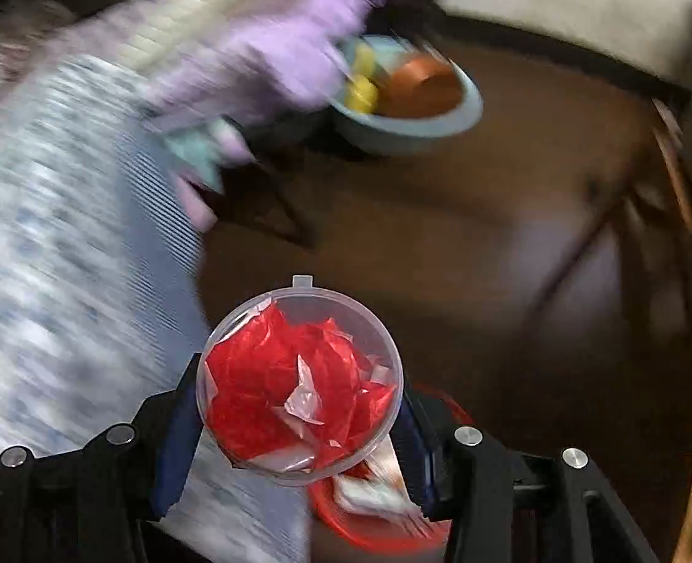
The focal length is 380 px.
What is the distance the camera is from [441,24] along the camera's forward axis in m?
1.14

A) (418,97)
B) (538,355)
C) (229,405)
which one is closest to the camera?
(229,405)

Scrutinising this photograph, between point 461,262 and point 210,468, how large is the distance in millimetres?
627

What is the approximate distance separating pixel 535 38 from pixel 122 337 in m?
1.51

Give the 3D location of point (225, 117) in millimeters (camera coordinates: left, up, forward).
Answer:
(166, 233, 483)

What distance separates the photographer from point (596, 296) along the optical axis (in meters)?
0.69

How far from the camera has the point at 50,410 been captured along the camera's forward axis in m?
0.14

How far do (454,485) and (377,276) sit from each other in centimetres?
67.2

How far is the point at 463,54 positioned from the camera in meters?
1.13

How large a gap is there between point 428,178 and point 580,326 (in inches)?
18.72

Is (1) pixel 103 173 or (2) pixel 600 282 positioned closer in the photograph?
(1) pixel 103 173

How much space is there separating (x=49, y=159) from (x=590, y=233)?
729 millimetres

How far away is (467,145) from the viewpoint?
0.91 meters

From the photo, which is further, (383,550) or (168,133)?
(168,133)

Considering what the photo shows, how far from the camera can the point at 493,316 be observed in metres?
0.69

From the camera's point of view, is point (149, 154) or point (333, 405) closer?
point (333, 405)

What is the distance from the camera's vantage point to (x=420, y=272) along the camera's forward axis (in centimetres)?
73.9

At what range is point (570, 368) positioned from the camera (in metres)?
0.63

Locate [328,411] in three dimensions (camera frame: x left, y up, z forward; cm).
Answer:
(0.4, -3.3, 9.3)

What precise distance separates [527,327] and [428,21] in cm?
90.8

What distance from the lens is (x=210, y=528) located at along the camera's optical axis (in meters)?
0.20

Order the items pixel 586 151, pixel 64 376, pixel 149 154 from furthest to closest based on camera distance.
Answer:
1. pixel 586 151
2. pixel 149 154
3. pixel 64 376

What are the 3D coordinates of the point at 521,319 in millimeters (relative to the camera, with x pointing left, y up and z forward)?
(-345, -76, 684)
